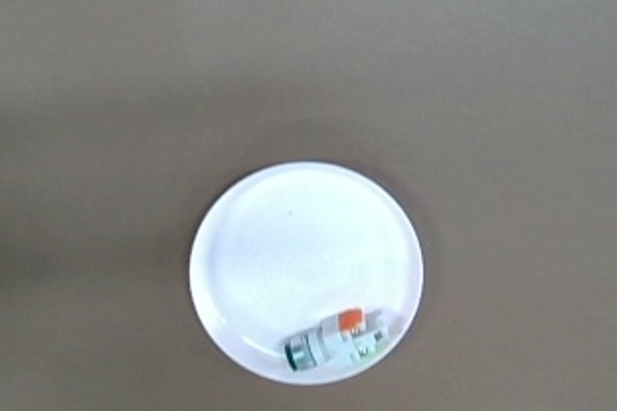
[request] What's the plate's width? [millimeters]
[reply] 184 mm.
